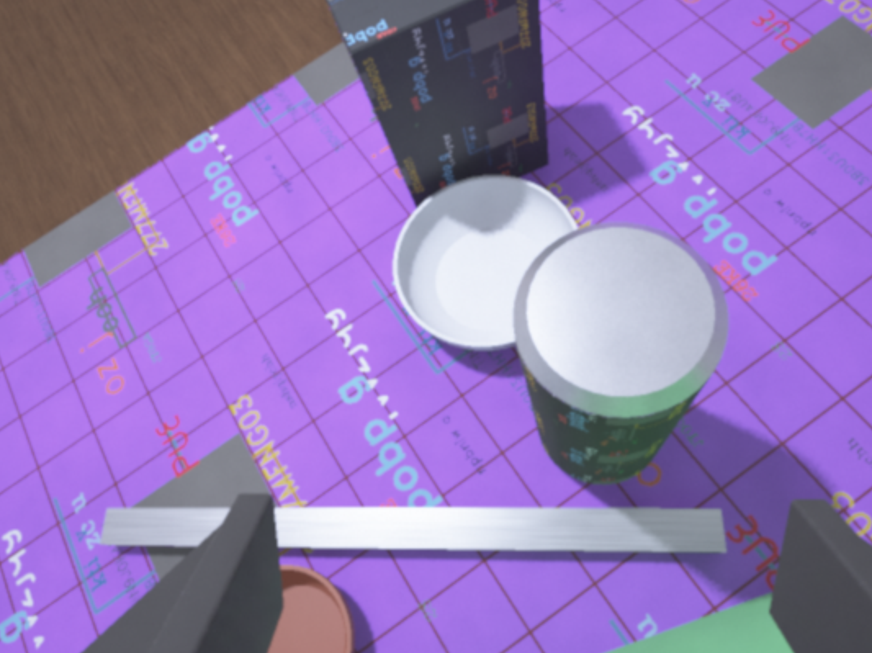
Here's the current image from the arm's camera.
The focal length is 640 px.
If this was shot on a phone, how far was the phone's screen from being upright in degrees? Approximately 66 deg.
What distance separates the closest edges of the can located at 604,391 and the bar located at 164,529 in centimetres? Approximately 1.0cm.
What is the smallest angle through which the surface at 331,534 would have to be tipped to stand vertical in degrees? Approximately 90 deg.
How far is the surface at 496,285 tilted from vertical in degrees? Approximately 90 deg.
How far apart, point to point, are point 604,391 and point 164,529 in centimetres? Approximately 22.4cm.
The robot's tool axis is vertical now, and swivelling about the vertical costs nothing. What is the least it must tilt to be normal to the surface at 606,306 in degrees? Approximately 0 deg.
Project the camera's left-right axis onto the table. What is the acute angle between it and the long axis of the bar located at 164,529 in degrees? Approximately 2 deg.
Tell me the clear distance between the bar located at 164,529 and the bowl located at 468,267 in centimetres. Approximately 6.6cm.
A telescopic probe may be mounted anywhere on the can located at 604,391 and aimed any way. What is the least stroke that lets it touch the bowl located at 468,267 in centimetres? Approximately 1.6cm.
